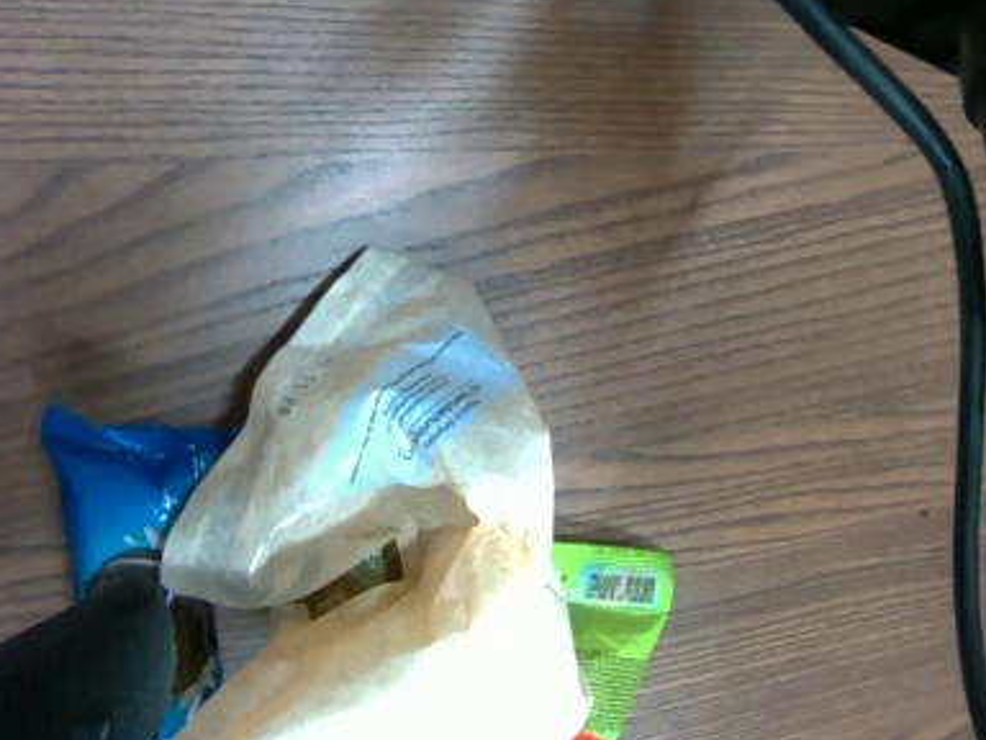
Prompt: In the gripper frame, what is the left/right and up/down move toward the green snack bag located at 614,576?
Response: right by 0.6cm and down by 15.6cm

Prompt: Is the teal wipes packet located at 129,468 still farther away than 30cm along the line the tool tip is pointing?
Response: no

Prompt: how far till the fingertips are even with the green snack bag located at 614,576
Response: 18.0cm

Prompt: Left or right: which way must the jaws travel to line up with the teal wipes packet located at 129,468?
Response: left

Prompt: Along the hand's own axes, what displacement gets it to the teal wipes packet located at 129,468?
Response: left by 14.6cm, down by 7.9cm and forward by 14.2cm

